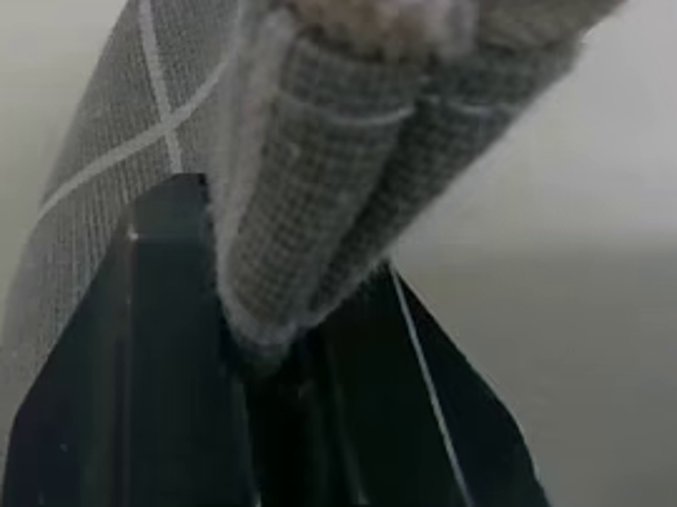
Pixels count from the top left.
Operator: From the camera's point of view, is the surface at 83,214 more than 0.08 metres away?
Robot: Yes
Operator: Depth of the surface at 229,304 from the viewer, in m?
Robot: 0.066 metres
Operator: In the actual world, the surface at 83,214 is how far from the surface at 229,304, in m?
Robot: 0.054 metres
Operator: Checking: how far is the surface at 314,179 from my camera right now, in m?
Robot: 0.059 metres
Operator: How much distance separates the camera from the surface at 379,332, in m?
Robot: 0.069 metres
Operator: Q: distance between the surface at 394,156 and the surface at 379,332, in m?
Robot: 0.015 metres
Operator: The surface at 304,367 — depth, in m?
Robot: 0.068 metres
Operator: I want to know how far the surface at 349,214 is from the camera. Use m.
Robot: 0.061 metres
